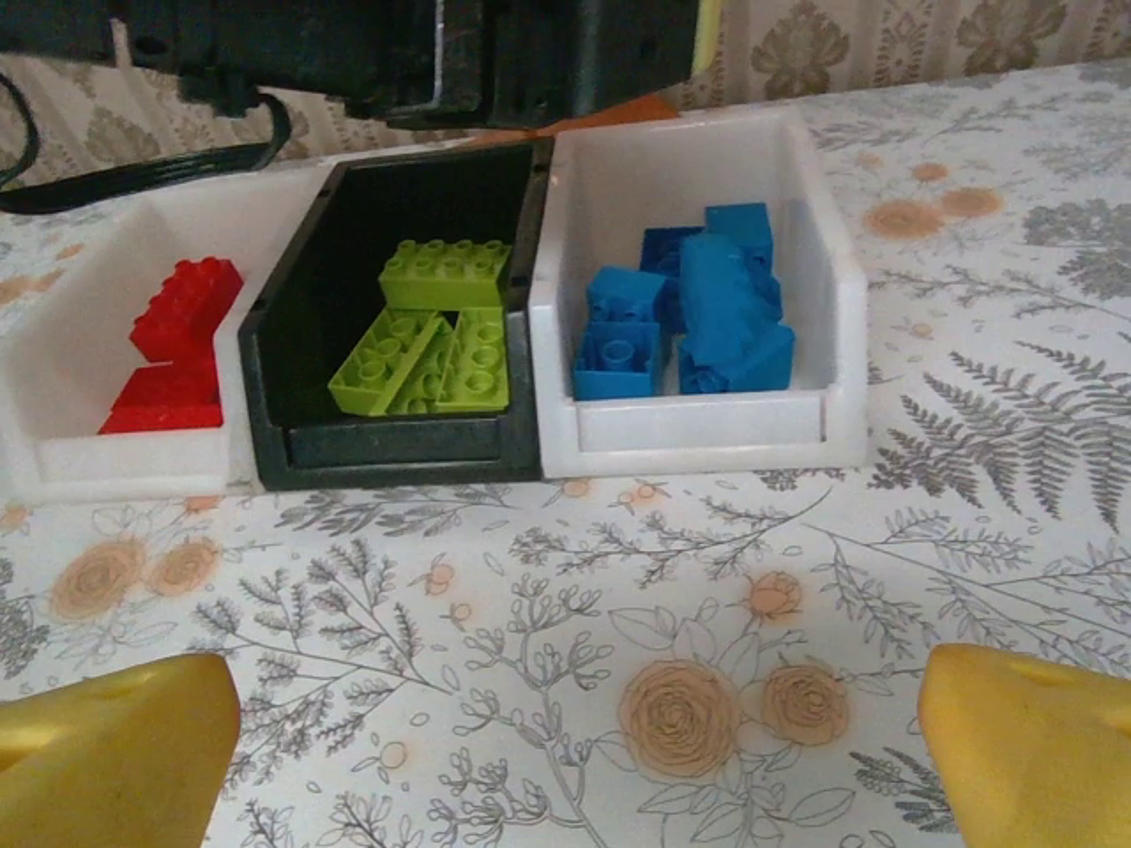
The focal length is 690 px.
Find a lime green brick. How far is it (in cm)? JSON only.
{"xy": [437, 274], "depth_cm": 34.2}
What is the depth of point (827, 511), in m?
0.270
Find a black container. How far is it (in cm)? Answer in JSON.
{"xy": [481, 193], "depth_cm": 36.2}
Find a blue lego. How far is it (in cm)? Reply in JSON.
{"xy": [619, 361], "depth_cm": 29.2}
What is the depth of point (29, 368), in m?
0.305
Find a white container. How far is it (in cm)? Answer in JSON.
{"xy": [622, 181], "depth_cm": 35.6}
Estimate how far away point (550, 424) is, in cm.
26.3
